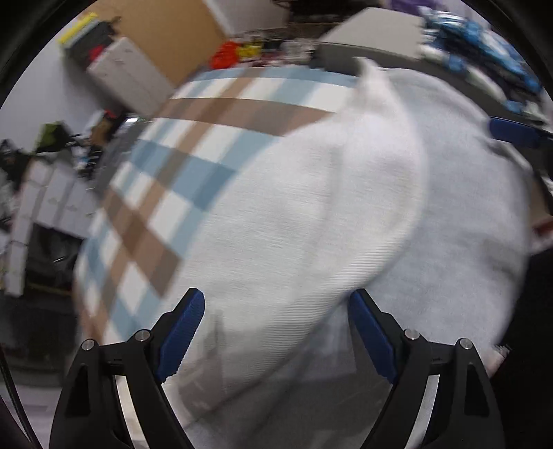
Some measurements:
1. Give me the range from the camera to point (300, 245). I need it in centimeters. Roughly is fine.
15
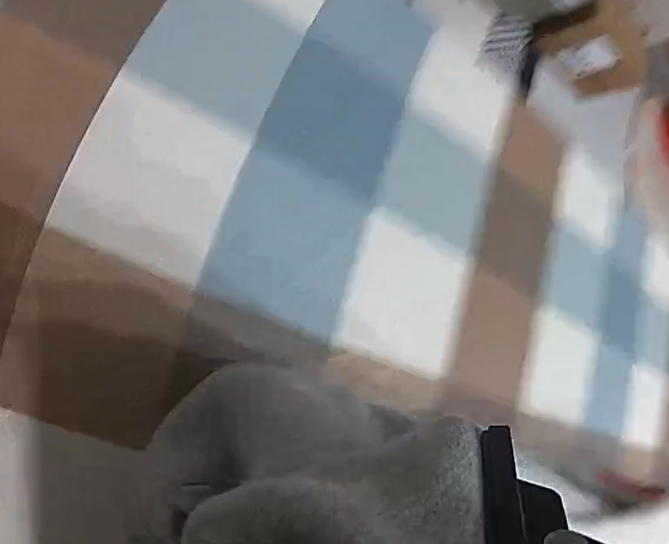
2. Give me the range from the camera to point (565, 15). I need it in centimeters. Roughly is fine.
99
